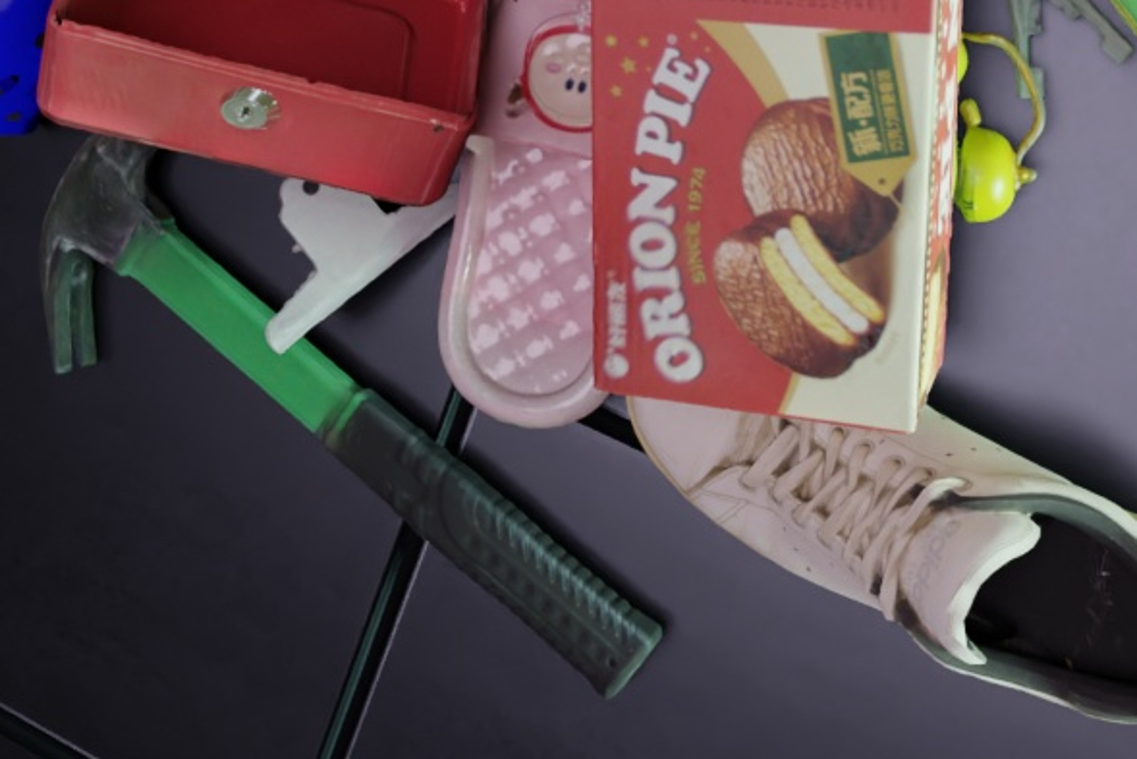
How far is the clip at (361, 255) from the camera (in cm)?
72.1
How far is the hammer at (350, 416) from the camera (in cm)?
73.8
